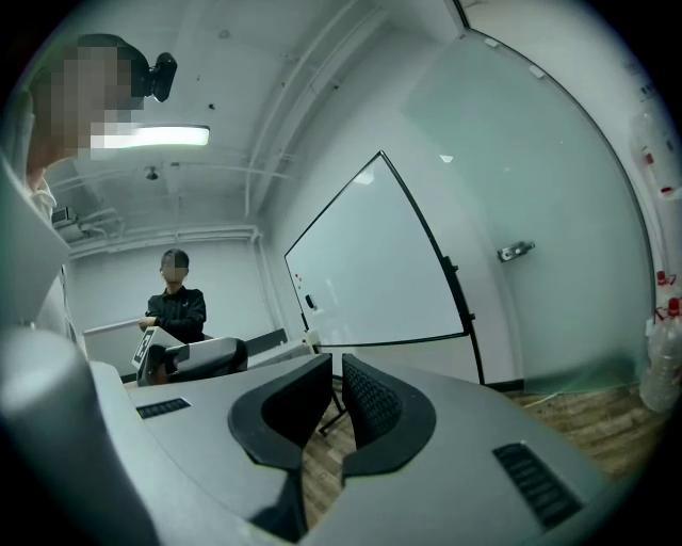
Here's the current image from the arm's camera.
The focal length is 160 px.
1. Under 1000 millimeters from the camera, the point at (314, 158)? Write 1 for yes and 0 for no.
0
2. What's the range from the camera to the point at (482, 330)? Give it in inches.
32.8 inches
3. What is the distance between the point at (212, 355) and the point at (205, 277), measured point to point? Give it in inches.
111.1 inches
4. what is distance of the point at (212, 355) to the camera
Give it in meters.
0.129 meters
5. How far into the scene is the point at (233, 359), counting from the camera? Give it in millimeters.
141 millimeters
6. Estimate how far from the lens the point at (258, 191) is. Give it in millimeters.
2437 millimeters
